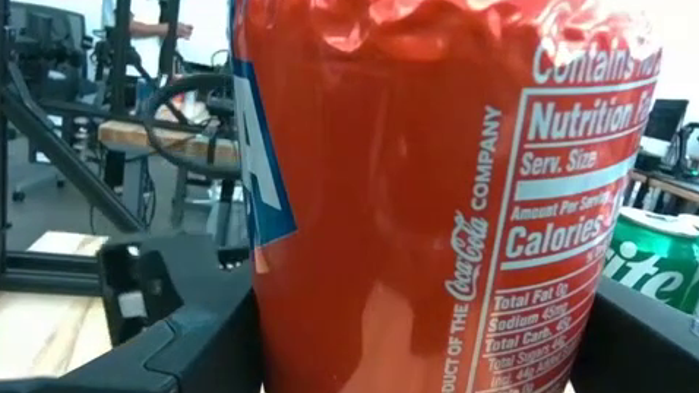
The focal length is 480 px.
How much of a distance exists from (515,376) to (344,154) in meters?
0.044

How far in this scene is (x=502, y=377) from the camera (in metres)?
0.071

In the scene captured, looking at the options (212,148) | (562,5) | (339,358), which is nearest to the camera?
(562,5)

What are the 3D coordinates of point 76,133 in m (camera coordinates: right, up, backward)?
(-0.811, 0.187, -1.473)

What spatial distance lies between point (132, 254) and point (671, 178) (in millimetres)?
3968

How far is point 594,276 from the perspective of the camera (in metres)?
0.073

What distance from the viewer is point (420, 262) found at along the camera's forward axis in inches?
2.48

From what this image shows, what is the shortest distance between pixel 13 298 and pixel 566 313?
681 mm

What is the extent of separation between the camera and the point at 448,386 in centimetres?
7.0

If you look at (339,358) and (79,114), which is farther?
(79,114)

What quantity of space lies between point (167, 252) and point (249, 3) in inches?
5.80

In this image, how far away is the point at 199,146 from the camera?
4.661 ft

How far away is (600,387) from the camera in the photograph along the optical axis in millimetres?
83

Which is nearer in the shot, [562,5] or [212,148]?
[562,5]

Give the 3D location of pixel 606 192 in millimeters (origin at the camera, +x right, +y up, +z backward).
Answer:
(36, 1, -64)

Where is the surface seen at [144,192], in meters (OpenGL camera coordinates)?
(-0.674, 0.014, -1.614)

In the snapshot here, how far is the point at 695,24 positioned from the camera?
348.8 cm

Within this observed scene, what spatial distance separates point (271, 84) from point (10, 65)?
59.2 cm

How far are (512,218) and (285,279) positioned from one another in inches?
1.37

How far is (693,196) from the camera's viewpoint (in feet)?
9.708

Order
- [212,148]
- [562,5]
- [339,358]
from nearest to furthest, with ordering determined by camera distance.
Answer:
[562,5]
[339,358]
[212,148]

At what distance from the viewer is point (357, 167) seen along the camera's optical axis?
0.060 m

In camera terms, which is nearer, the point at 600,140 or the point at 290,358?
the point at 600,140
